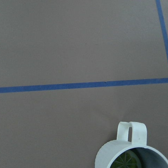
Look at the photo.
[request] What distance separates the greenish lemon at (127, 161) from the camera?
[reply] It's 24.9 centimetres away.
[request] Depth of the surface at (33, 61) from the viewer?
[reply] It's roughly 30.1 centimetres from the lens.
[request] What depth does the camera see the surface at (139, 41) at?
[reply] About 32.2 centimetres from the camera.
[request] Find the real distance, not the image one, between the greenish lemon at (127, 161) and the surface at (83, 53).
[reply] Estimated: 20.2 centimetres.
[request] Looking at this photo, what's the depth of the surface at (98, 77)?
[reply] The surface at (98, 77) sits about 30.1 centimetres away.
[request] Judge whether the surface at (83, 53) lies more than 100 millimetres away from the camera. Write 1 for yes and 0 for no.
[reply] 1
